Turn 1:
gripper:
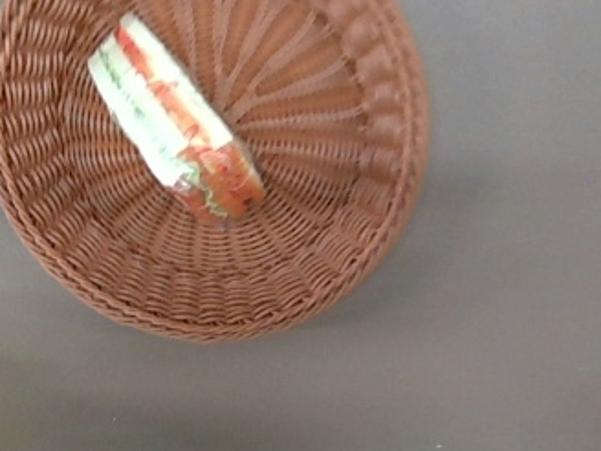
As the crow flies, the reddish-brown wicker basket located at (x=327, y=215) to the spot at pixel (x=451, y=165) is 100mm.
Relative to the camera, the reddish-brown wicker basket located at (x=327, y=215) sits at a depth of 526mm.
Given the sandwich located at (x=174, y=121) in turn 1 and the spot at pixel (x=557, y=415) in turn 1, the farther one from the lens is the spot at pixel (x=557, y=415) in turn 1.
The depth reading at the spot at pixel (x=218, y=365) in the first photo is 574mm.
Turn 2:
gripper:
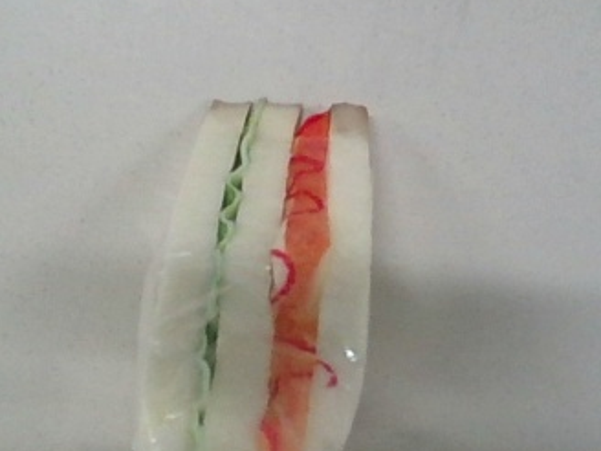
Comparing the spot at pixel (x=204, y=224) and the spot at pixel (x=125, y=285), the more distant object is the spot at pixel (x=125, y=285).
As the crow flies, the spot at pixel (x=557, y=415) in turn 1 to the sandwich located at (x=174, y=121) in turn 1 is 394mm.
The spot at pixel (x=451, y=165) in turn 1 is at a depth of 530mm.
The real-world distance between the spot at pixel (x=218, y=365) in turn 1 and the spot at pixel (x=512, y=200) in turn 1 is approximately 265mm.
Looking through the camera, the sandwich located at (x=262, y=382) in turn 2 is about 135mm away.
